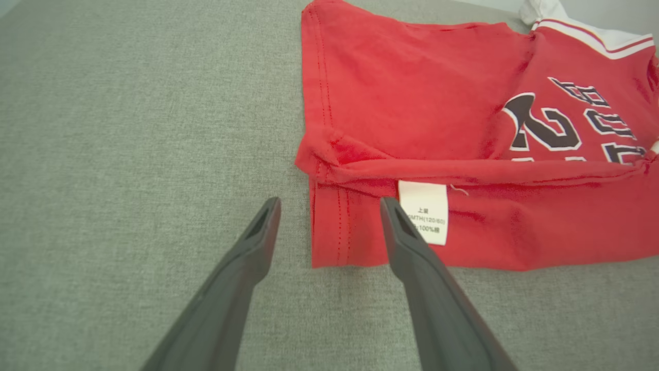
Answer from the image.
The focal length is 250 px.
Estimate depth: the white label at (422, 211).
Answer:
The white label at (422, 211) appears at a camera distance of 12.2 centimetres.
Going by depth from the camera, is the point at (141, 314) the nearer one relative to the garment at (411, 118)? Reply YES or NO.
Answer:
YES
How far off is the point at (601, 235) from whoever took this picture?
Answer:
The depth of the point at (601, 235) is 13.5 centimetres.
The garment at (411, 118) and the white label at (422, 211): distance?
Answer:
The vector from the garment at (411, 118) to the white label at (422, 211) has a length of 7.4 centimetres.
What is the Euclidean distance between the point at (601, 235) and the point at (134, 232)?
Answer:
The actual distance between the point at (601, 235) and the point at (134, 232) is close to 25.6 centimetres.
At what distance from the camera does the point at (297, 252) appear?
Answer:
In this image, the depth of the point at (297, 252) is roughly 13.0 centimetres.
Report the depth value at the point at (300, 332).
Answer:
The camera sees the point at (300, 332) at a depth of 11.7 centimetres.
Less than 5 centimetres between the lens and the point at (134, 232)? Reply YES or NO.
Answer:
NO
